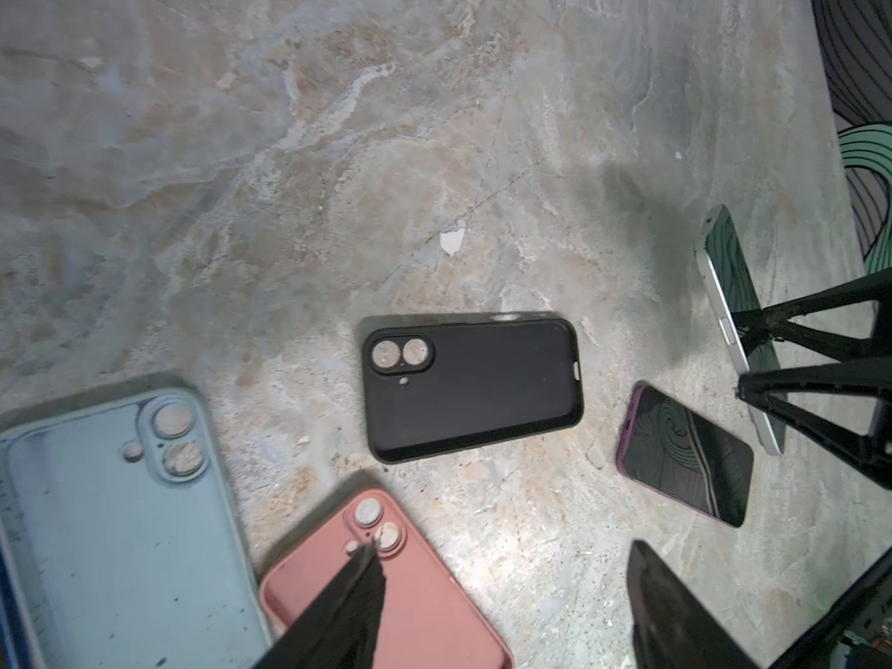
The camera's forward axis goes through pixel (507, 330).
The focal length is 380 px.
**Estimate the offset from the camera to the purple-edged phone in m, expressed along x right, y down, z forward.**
(0.155, 0.090, 0.314)

